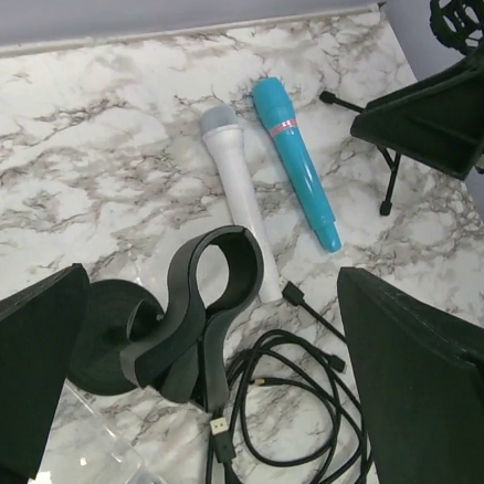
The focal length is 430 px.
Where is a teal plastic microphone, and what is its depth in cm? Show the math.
Position in the image: (273, 105)
Endpoints: (263, 79), (332, 251)
Span in pixels = √((332 - 263)² + (251 - 79)²) = 185 px
Actual span ≈ 23.4 cm
Depth = focal length × actual span / span in pixels = 430 × 23.4 / 185 = 54.4 cm
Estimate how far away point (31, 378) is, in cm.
10.5
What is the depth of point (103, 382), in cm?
40.0
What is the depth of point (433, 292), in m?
0.645
